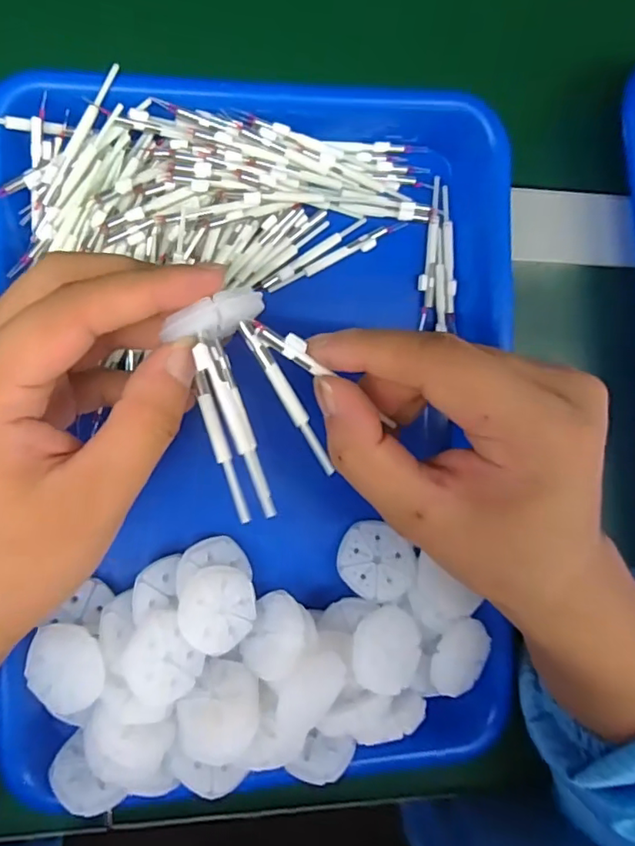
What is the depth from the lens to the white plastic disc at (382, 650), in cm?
26.1
